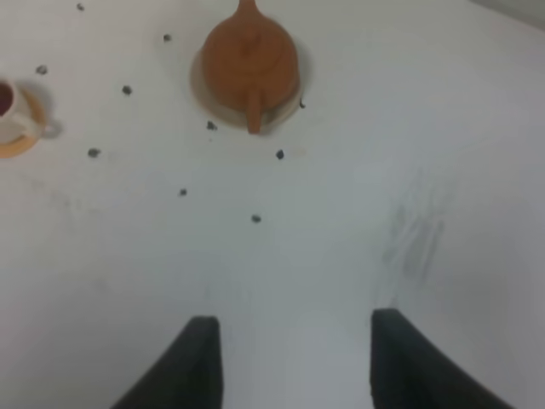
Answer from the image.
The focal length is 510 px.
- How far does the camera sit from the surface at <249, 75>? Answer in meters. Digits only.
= 0.44
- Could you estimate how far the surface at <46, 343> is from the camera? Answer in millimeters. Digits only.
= 406
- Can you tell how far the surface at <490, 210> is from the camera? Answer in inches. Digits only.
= 19
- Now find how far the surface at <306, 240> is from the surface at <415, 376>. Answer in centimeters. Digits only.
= 37
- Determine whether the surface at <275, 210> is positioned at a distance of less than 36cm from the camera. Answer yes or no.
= no
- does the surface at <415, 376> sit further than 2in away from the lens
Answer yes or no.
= yes
